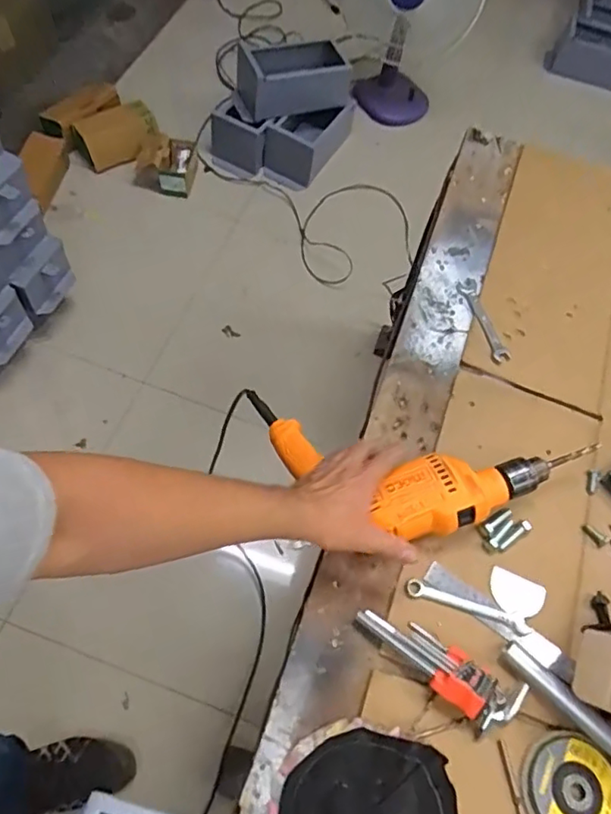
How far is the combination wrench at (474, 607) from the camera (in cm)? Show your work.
Opposite edges: (404, 585), (532, 630)
True size across the line of sight ≈ 14.4 cm
Apparent size = √((532 − 404)² + (630 − 585)²) = 136 px
Focal length ≈ 590 px
Depth = focal length × true size / apparent size = 590 × 14.4 / 136 = 62.5 cm
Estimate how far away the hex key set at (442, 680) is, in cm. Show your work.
Opposite edges: (354, 621), (518, 712)
True size across the line of sight ≈ 18.5 cm
Apparent size = √((518 − 354)² + (712 − 621)²) = 188 px
Depth = focal length × true size / apparent size = 590 × 18.5 / 188 = 58.1 cm
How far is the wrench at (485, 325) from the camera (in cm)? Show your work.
Opposite edges: (459, 281), (500, 364)
True size across the line of sight ≈ 12.7 cm
Apparent size = √((500 − 459)² + (364 − 281)²) = 93 px
Depth = focal length × true size / apparent size = 590 × 12.7 / 93 = 80.6 cm
